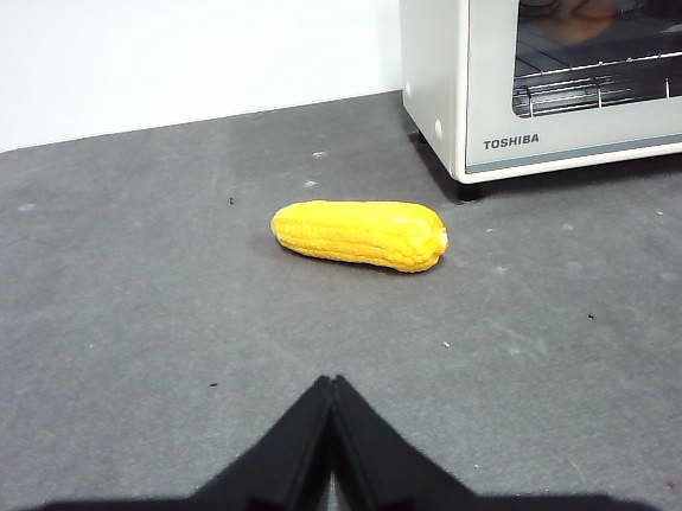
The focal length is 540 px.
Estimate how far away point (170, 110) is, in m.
0.716
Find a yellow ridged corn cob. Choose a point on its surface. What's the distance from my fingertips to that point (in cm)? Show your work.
Where the fingertips would meet: at (334, 414), depth ~ 12.3 cm
Yellow ridged corn cob: at (401, 236), depth ~ 34.2 cm
Forward = object depth - fingertip depth = 34.2 - 12.3 = 21.9 cm
Right of the fingertips ~ 4.4 cm
Down from the fingertips ~ -6.1 cm
Straight-line distance = sqrt(forward**2 + right**2 + down**2) = sqrt(21.9**2 + 4.4**2 + (-6.1)**2) = 23.2 cm
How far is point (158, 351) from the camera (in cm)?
32.7
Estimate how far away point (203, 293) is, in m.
0.374
